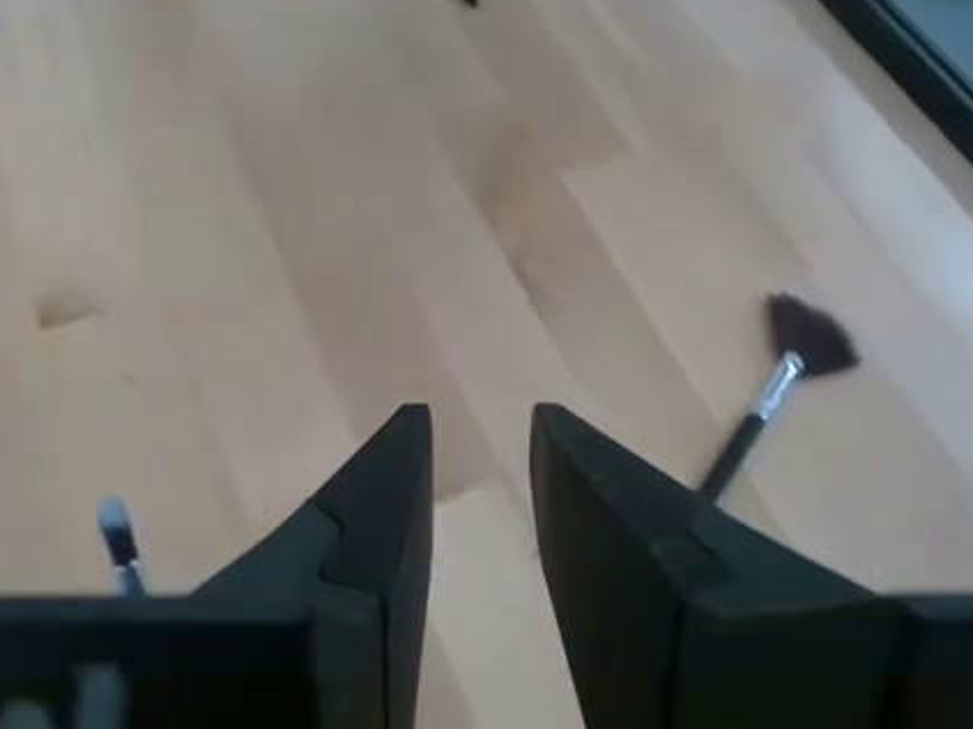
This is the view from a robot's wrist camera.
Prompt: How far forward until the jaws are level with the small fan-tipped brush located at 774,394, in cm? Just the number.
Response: 18.3

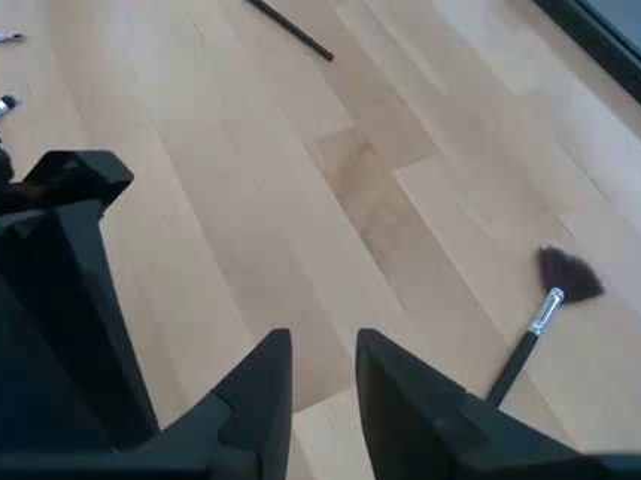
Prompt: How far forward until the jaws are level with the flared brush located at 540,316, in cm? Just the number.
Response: 17.4

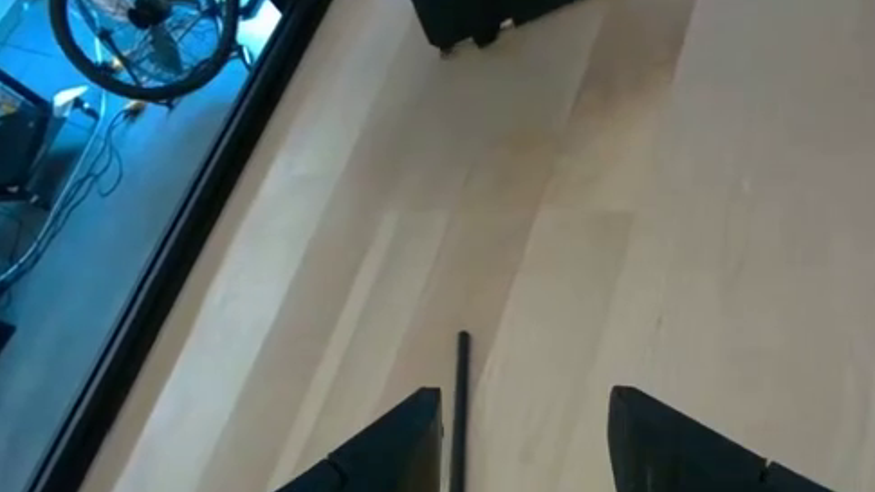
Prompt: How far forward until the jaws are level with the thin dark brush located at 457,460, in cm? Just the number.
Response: 11.6

